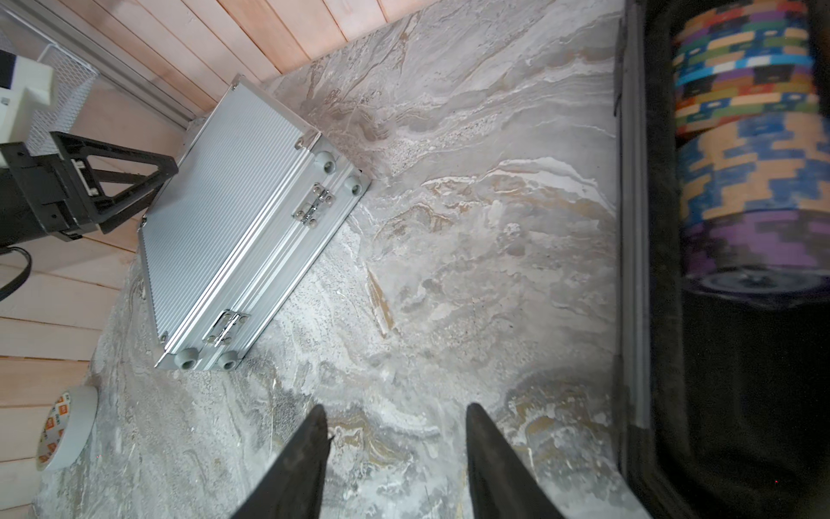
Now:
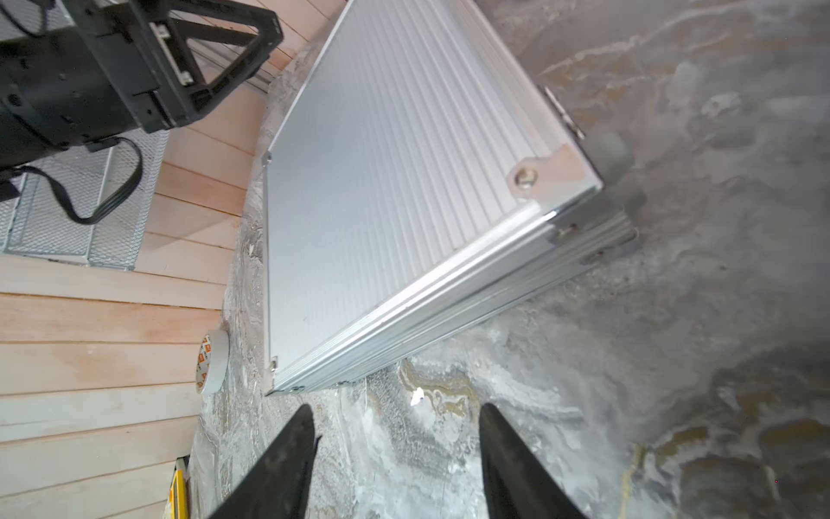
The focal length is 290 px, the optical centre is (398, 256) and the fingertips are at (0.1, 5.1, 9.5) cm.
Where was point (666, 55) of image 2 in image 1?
[488, 192]
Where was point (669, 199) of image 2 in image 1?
[488, 281]
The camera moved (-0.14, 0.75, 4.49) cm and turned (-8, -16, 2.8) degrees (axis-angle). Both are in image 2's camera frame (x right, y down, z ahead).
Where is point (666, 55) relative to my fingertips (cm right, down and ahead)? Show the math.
In image 1: (488, 192)
Lens distortion: small
Without the rotation = (488, 192) rotated by (8, 16, -2.8) degrees = (590, 127)
Shift in x = 590 - 666 = -76 px
Pixels from centre = 590 - 398 = 192 px
Depth = (focal length * move right - pixels from centre * move ahead) / shift = (290 * (-0.14) - 192 * 4.49) / (-76) = (-40.6 - 862.08) / (-76) = -902.68 / (-76) = 11.9 cm
Right of the camera ≈ 11.1 cm
Down from the camera ≈ -7.7 cm
From the fingertips = (right, down, depth) - fingertips = (11.1, -7.7, 11.9) - (0.1, 5.1, 9.5) = (11.0, -12.8, 2.4) cm
Between the fingers? no
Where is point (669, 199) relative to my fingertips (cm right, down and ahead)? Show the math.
In image 1: (488, 281)
Lens distortion: small
Without the rotation = (488, 281) rotated by (8, 16, -2.8) degrees = (588, 234)
Shift in x = 588 - 669 = -81 px
Pixels from centre = 588 - 398 = 190 px
Depth = (focal length * move right - pixels from centre * move ahead) / shift = (290 * (-0.14) - 190 * 4.49) / (-81) = (-40.6 - 853.1) / (-81) = -893.7 / (-81) = 11.0 cm
Right of the camera ≈ 10.3 cm
Down from the camera ≈ -2.0 cm
From the fingertips = (right, down, depth) - fingertips = (10.3, -2.0, 11.0) - (0.1, 5.1, 9.5) = (10.2, -7.1, 1.5) cm
Between the fingers? no
